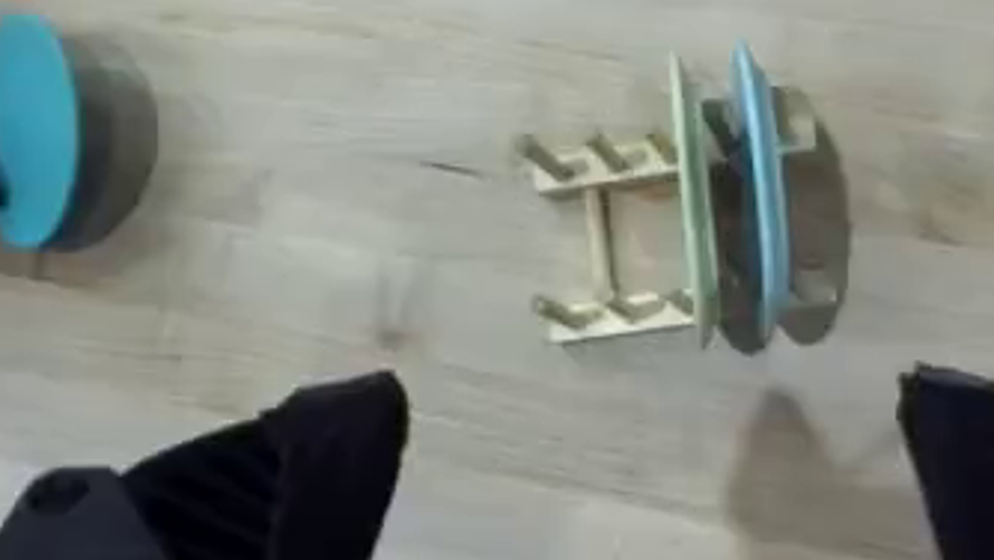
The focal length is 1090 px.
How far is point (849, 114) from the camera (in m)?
0.48
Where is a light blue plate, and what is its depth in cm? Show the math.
Location: (22, 78)
Edges: (25, 16), (25, 248)
Size in pixels = 248 - 16 = 232 px
True size: about 11.3 cm
Depth = focal length * true size / size in pixels = 1090 * 11.3 / 232 = 53.1 cm
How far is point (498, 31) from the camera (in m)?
0.52
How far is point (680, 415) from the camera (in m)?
0.48
